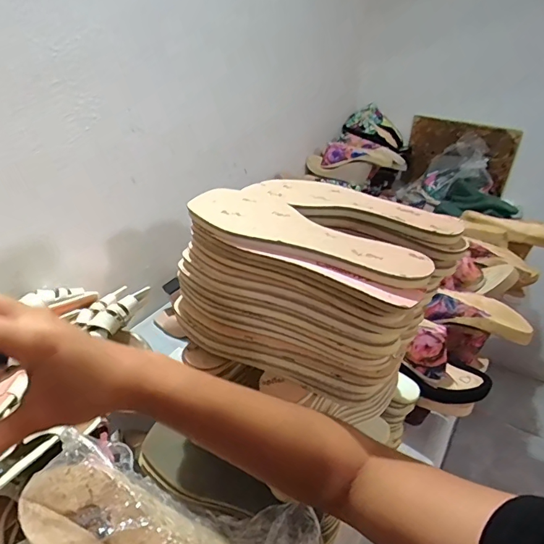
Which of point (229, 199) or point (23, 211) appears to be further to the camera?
point (23, 211)

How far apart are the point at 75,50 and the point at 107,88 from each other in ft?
0.26

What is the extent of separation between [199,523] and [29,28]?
2.365 feet

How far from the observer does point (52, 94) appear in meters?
0.71

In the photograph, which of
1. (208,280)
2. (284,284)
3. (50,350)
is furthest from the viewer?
(208,280)

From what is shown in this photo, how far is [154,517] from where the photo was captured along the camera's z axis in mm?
393

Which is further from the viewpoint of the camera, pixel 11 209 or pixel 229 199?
pixel 11 209

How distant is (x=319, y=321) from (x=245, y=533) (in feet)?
0.82

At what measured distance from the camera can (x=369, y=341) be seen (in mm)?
362

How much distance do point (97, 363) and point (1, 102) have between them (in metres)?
0.59

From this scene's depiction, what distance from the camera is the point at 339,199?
470mm

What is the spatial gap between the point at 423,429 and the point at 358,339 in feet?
1.76

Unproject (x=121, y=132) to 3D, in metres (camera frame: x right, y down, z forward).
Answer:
(-0.295, -0.273, 0.845)

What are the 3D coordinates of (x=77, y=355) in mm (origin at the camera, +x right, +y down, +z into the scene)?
(-115, 49, 255)

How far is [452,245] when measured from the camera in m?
0.41

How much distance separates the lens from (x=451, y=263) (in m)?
0.42

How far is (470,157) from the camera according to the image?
163.5cm

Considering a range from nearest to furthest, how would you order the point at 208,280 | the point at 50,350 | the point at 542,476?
the point at 50,350, the point at 208,280, the point at 542,476

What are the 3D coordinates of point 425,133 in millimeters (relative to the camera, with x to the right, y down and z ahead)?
(631, -568, 1772)

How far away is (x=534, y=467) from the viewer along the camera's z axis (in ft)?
5.34

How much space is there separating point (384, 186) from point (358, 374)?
1375 mm

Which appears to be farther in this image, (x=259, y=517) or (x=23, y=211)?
(x=23, y=211)

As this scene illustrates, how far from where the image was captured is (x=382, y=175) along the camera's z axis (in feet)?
5.13
